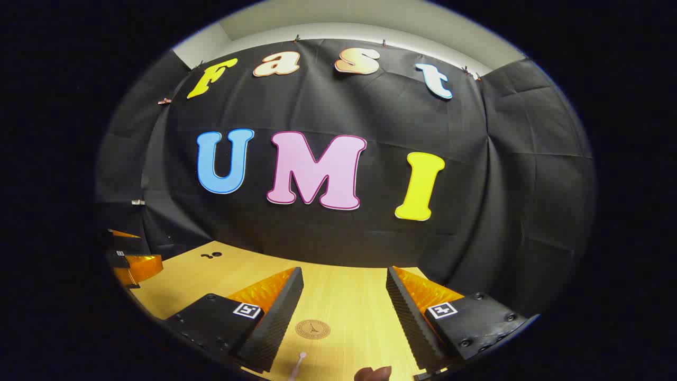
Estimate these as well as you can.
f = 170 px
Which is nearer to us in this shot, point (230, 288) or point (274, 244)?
point (230, 288)
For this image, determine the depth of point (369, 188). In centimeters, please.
63.3
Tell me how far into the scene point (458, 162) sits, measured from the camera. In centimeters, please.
61.5
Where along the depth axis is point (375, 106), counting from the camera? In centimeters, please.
59.4
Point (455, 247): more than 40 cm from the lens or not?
yep
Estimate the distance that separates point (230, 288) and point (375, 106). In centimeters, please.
94.9
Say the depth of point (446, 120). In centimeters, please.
60.0
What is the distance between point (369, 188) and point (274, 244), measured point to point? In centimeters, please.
49.5
